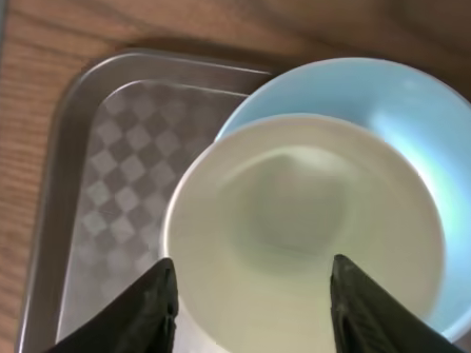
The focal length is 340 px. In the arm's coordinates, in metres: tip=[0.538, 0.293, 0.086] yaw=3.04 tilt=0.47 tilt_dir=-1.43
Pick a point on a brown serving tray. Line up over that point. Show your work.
Brown serving tray: pixel (148, 105)
Where the gripper would land: (262, 244)
Error right in the image: about -0.068 m
Error up in the image: about 0.069 m
Image right, in the arm's axes = (cos(yaw), sin(yaw)) = (cos(3.04), sin(3.04)) = (-0.995, 0.101)
Image up, in the arm's axes = (-sin(yaw), cos(yaw)) = (-0.101, -0.995)
Move = error right * image right + error up * image up = -0.068 * (-0.995, 0.101) + 0.069 * (-0.101, -0.995) = (0.061, -0.076) m
Target = tip + move = (0.538, 0.293) + (0.061, -0.076) = (0.599, 0.217) m
Distance to move = sqrt(0.061^2 + (-0.076)^2) = 0.097 m
Lined up to begin with (within 0.02 m)? 0.097 >= 0.02, so no
